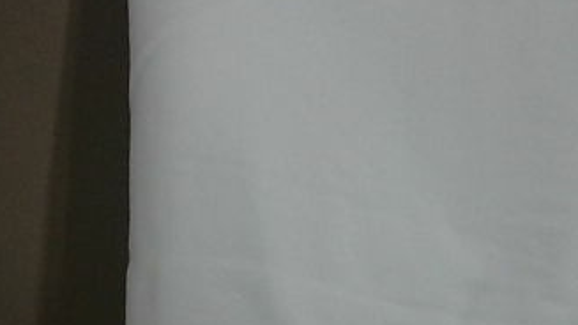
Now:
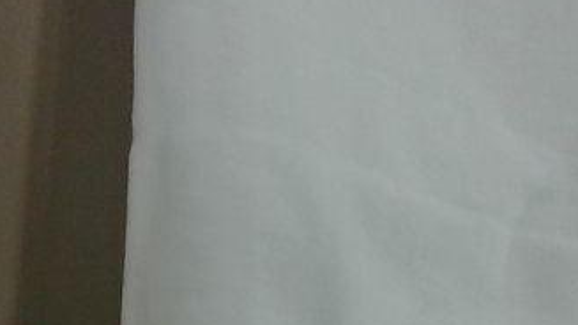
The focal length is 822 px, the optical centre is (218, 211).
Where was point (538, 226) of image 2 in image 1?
[481, 317]
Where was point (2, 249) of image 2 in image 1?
out of view
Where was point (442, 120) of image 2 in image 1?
[394, 230]
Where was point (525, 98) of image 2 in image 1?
[467, 204]
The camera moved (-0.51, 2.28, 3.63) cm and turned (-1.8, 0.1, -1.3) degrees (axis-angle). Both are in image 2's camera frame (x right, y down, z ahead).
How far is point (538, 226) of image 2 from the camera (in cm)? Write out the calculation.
In image 1: (481, 317)
Lens distortion: small
Corrected for the turn = (481, 317) rotated by (1.8, -0.1, 1.3) degrees = (476, 297)
Disparity in y = 297 - 226 = 71 px
Pixels from centre = 297 - 211 = 86 px
Depth = (focal length · move down - pixels from centre · move ahead) / disparity = (822 · 2.28 - 86 · 3.63) / 71 = (1874.16 - 312.18) / 71 = 1561.98 / 71 = 22.0 cm
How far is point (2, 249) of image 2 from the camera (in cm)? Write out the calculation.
In image 1: out of view, so can't triangulate
Estimated depth ≈ 17.5 cm
